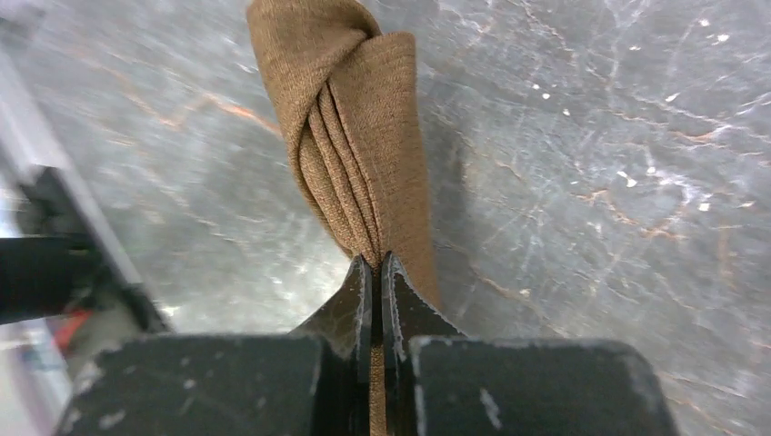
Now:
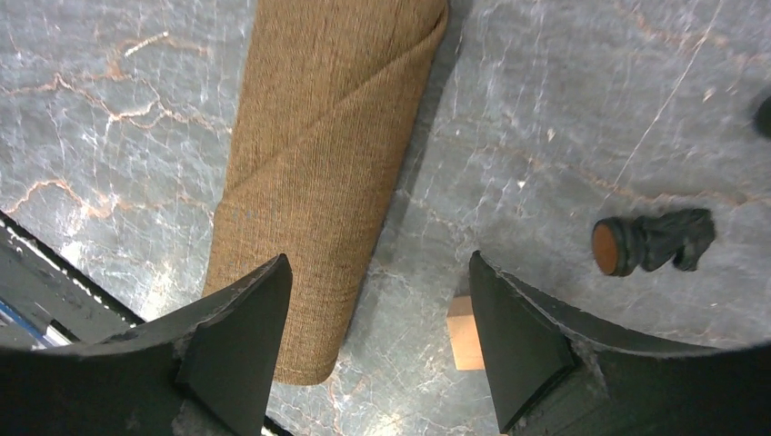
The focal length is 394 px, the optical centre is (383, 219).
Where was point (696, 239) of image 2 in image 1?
out of view
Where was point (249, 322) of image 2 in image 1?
on the gripper
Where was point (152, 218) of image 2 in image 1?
out of view
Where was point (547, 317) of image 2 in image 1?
on the gripper
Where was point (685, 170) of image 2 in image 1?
out of view
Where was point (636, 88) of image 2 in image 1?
out of view
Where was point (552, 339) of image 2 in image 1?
on the gripper
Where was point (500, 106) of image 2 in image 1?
out of view
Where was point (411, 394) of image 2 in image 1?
out of view
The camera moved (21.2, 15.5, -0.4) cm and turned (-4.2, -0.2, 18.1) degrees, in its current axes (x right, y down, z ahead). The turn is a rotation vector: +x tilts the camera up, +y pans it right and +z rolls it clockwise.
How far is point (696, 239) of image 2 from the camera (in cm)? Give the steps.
Match in image 1: out of view, so can't triangulate
Depth ≈ 15.1 cm
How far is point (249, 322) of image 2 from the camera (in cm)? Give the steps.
Match in image 1: it moves with the camera, so can't triangulate
Depth ≈ 10.4 cm
